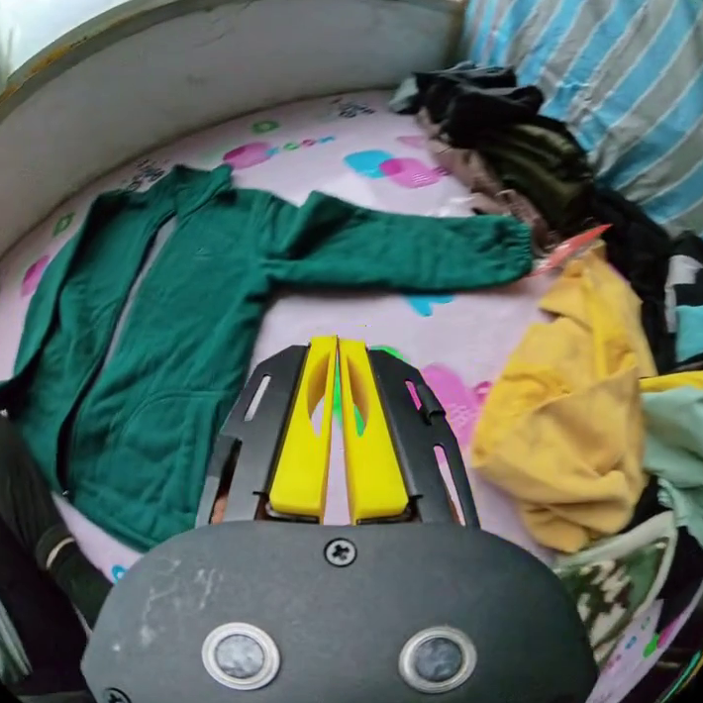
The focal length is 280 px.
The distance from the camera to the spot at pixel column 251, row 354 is 0.392 m.
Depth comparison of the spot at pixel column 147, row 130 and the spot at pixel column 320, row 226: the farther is the spot at pixel column 147, row 130.
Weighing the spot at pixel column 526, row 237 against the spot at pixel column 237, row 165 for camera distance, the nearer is the spot at pixel column 526, row 237.
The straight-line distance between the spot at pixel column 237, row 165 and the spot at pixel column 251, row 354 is 0.524 m.
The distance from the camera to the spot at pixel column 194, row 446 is 0.327 m.
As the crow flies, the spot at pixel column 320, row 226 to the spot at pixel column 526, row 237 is 0.383 m.
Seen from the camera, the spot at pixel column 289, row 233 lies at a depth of 0.441 m.
